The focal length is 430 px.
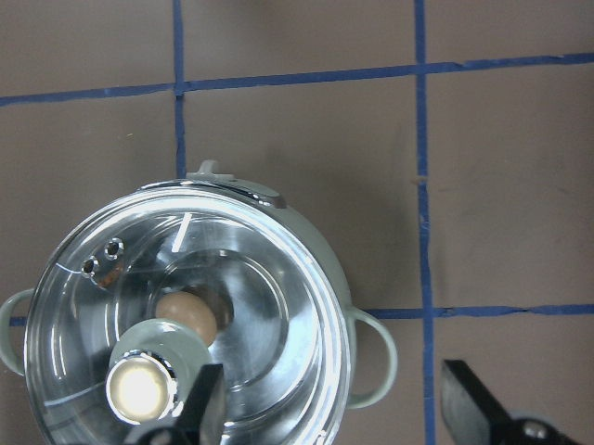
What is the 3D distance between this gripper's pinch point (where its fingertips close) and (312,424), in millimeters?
170

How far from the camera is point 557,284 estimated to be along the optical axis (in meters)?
0.407

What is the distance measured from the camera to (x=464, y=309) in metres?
0.416

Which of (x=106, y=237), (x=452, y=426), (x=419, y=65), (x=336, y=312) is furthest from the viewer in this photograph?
(x=419, y=65)

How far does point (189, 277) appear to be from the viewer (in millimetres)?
401

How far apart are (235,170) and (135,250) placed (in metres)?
0.127

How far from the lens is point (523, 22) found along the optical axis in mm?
406

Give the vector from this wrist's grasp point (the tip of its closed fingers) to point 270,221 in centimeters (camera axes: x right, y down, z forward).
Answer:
(-3.2, -5.9, 14.5)

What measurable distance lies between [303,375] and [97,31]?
1.325 feet

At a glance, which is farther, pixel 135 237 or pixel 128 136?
pixel 128 136

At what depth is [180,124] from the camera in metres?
0.441

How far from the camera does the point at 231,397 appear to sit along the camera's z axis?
1.290 ft

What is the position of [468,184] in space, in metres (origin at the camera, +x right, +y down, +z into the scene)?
(0.162, -0.036, 0.414)

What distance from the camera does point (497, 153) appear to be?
410 mm

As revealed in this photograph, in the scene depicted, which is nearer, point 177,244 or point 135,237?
point 135,237

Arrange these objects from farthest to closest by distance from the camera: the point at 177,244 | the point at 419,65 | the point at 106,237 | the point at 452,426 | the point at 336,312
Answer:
the point at 419,65 > the point at 177,244 > the point at 106,237 > the point at 336,312 > the point at 452,426

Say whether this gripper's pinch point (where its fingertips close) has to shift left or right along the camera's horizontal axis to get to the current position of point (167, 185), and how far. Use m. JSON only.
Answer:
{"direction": "left", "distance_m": 0.107}

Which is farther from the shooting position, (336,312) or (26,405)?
(26,405)

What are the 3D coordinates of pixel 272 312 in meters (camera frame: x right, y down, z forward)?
(-0.024, 0.083, 0.396)

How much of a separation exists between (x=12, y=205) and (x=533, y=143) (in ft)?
1.756

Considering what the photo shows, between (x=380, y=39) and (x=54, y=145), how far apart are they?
0.354 meters

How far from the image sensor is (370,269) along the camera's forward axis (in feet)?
1.393

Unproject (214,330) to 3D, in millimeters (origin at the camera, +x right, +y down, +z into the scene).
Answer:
(-74, 95, 378)

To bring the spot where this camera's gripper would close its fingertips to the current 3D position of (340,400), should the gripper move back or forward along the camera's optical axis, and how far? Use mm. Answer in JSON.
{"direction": "forward", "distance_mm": 139}

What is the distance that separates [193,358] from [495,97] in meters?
0.353

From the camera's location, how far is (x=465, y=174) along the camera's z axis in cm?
41.4

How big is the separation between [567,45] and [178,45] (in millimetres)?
377
